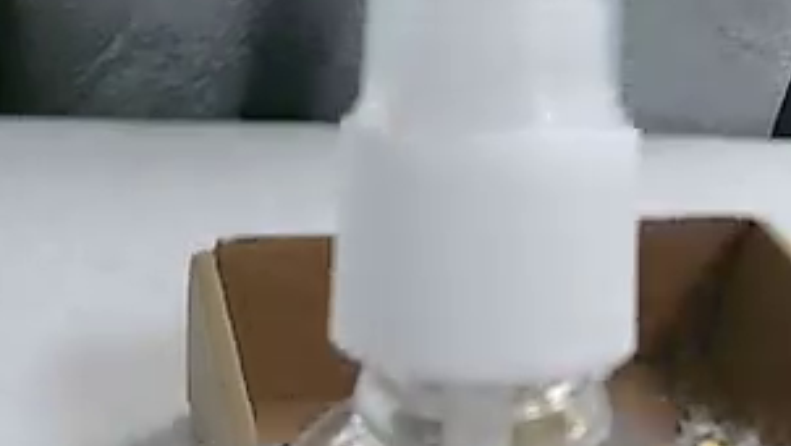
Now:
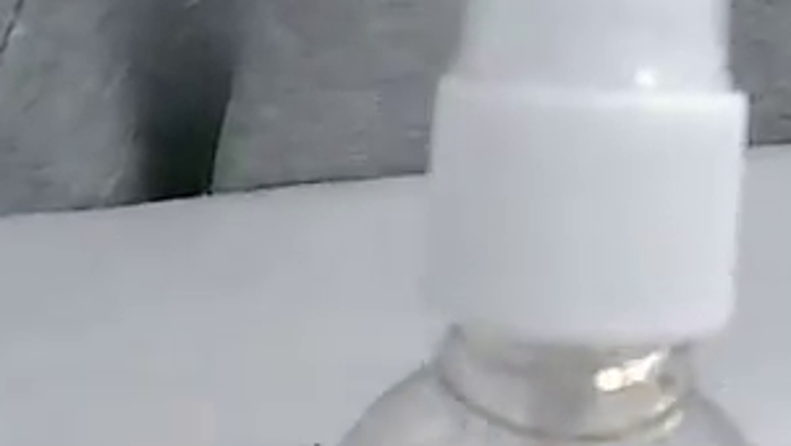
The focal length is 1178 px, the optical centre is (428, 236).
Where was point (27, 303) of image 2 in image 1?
[74, 209]
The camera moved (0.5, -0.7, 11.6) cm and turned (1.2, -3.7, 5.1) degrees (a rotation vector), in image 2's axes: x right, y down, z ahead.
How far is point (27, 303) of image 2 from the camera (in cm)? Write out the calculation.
Same point in image 1: (74, 209)
Lens distortion: small
Corrected for the turn = (74, 209) rotated by (-1.2, 3.7, -5.1) degrees = (155, 262)
Shift in x = 155 - 27 = 128 px
Pixels from centre = 155 - 428 = -273 px
Depth = (focal length * move right - pixels from centre * move ahead) / shift = (1178 * 0.5 - (-273) * 11.6) / 128 = (589 - (-3166.8)) / 128 = 3755.8 / 128 = 29.3 cm
